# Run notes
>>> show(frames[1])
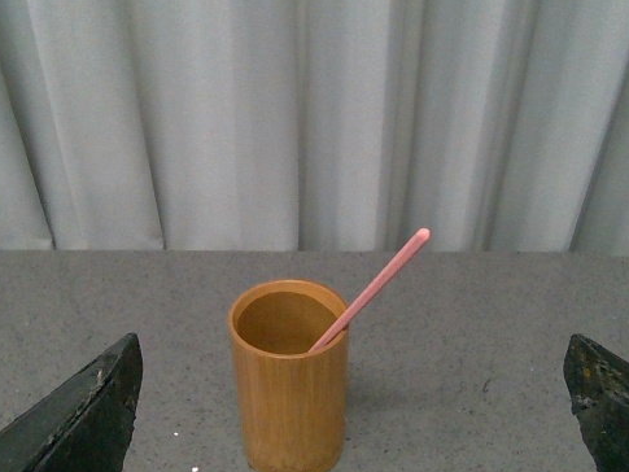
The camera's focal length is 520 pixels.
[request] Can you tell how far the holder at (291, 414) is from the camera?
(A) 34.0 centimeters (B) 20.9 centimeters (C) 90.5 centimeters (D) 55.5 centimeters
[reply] (A)
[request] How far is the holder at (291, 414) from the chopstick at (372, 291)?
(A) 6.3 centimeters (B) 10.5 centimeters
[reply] (B)
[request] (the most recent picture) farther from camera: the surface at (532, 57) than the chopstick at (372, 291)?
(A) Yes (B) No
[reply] (A)
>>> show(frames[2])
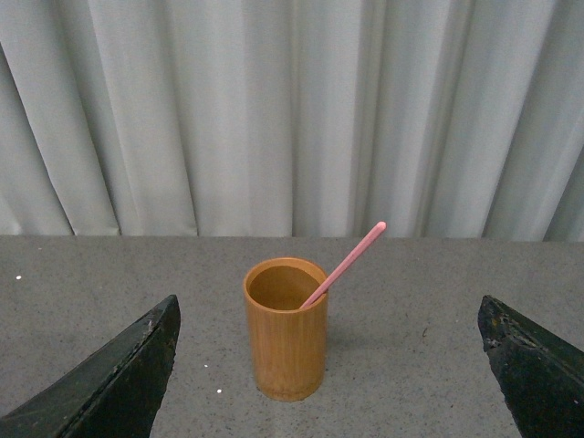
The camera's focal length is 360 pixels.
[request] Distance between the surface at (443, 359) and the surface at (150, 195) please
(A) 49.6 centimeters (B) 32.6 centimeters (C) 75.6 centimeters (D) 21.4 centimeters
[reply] (A)
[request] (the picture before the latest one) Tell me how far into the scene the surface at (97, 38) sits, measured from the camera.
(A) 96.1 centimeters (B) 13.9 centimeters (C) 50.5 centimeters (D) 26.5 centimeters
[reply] (C)
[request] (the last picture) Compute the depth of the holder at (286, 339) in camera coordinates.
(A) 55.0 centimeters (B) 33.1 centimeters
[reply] (B)
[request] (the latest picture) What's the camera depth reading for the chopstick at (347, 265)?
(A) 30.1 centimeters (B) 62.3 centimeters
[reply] (A)
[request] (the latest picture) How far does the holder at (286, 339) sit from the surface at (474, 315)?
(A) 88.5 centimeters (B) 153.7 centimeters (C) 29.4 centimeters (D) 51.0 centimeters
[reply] (C)
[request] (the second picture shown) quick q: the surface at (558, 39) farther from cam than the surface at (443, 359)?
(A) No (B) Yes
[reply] (B)
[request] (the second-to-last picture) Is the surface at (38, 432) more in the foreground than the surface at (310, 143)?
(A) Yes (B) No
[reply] (A)
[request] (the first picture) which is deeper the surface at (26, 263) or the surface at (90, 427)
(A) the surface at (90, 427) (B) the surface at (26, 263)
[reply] (B)
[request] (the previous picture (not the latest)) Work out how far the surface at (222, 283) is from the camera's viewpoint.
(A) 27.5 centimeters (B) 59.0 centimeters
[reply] (B)
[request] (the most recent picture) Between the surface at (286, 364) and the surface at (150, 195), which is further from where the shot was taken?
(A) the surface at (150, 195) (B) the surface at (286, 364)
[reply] (A)
